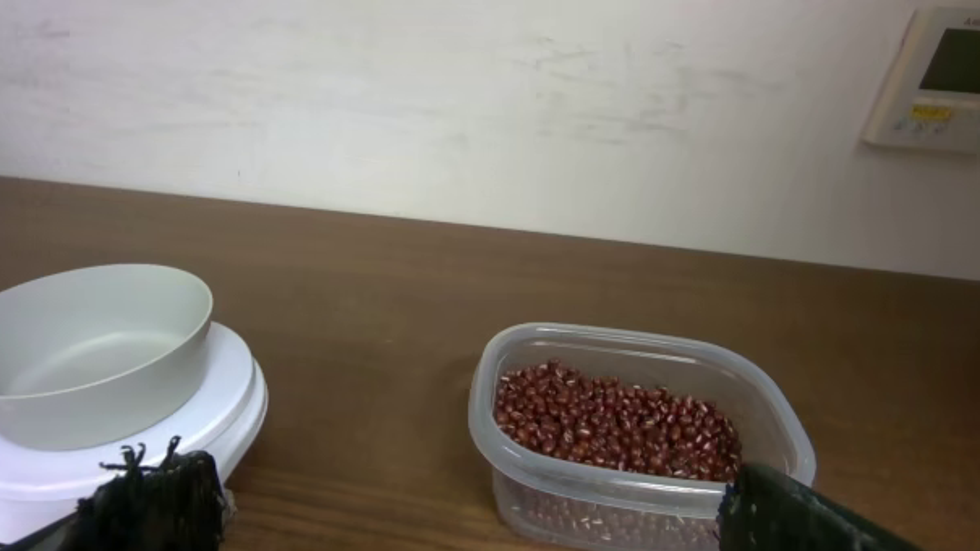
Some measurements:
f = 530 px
1. Down or up: in the picture, where is the scale at (28, 485) compared with the bowl at (86, 350)?
down
2. With the gripper held still, toward which side of the image should the scale at (28, 485) be moved to come in line with it?
right
3. Which way in the frame, right or left, does the bowl at (86, 350) need to be nudged to align with the gripper?
right
4. Is the gripper's fingertip position past the bowl at (86, 350) after moving 10 centimetres forward? True or false?
false
